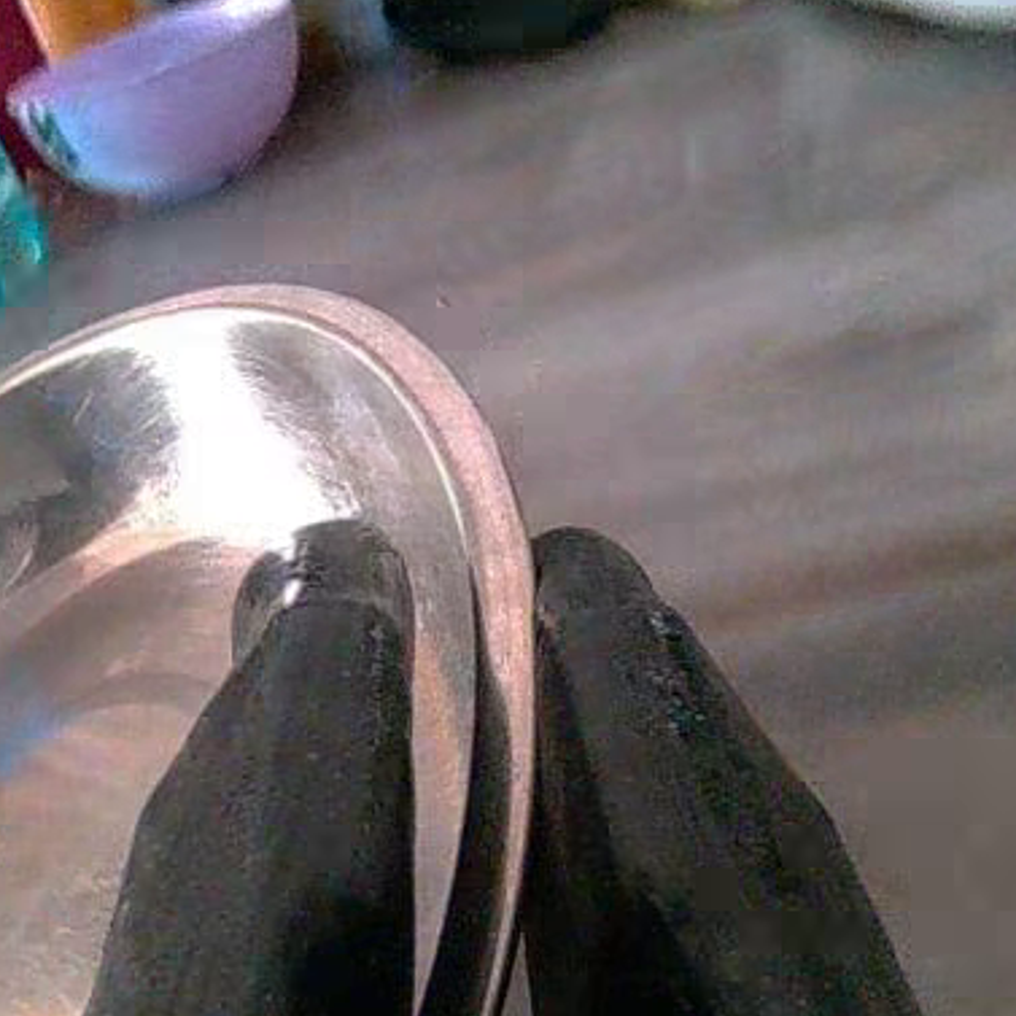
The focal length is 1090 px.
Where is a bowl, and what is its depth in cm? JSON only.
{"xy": [163, 111], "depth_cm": 42.4}
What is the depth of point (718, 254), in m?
0.239
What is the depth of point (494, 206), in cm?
31.5
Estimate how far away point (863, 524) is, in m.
0.157
